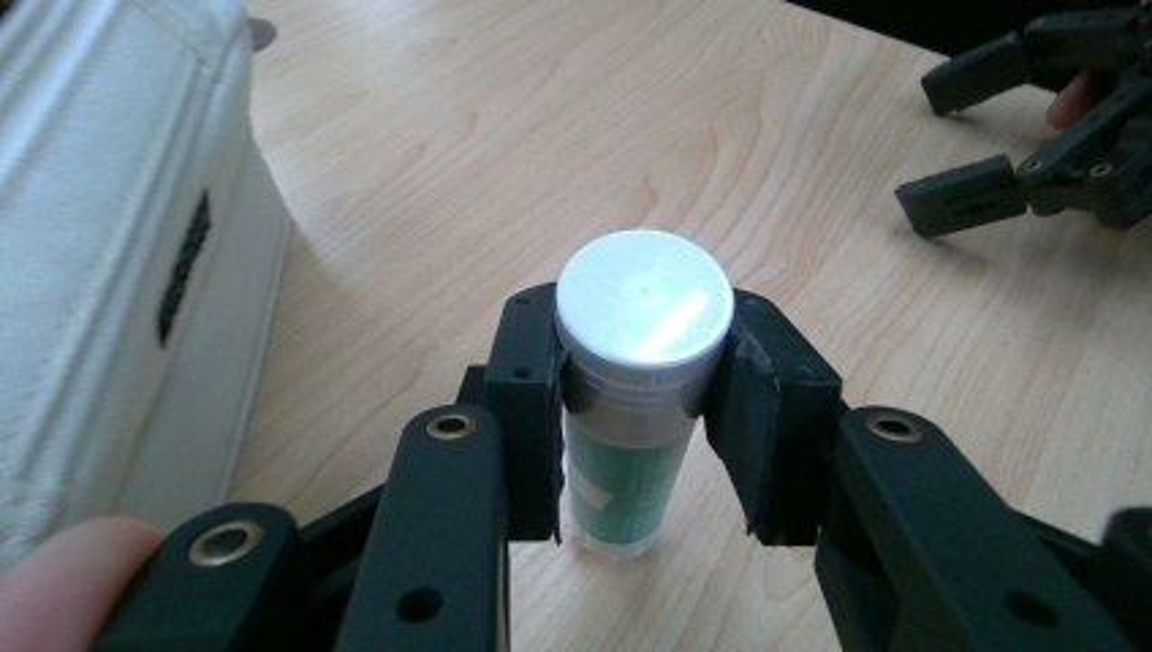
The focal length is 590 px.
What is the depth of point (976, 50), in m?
0.275
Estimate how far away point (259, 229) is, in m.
0.209
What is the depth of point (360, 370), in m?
0.203
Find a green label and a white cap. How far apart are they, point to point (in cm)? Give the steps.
Green label: pixel (620, 479), depth ≈ 11.0 cm
White cap: pixel (642, 359), depth ≈ 8.2 cm
Offset in the image plane ≈ 2.4 cm
Depth offset = 11.0 - 8.2 = 2.8 cm
Total distance = √(offset in the image plane² + depth offset²) = √(2.4² + 2.8²) = 3.7 cm
